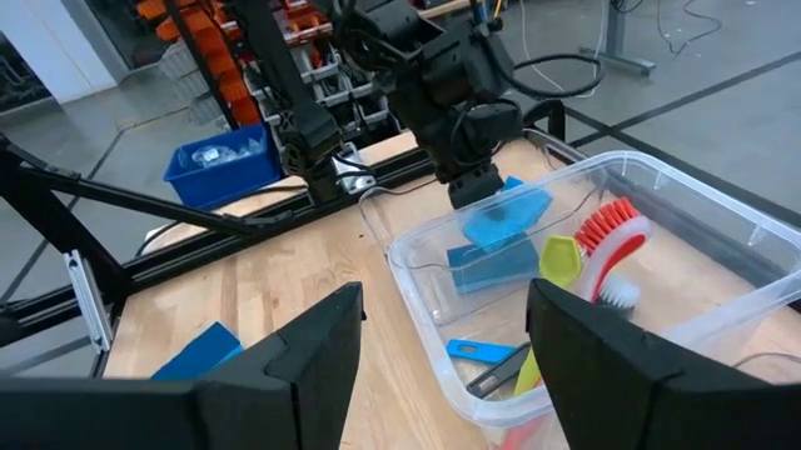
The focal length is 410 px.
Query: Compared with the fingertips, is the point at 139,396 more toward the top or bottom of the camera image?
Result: The point at 139,396 is closer to the bottom edge than the fingertips.
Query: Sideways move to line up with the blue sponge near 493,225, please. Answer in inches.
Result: For the blue sponge near 493,225: 3.0 inches to the right.
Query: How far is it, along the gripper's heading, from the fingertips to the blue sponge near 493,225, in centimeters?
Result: Looks like 27.1 centimeters.
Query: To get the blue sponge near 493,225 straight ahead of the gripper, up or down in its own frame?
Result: To aim directly at the blue sponge near 493,225, the end effector must shift, in its own frame, down.
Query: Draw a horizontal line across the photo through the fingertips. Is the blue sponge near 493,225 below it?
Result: No.
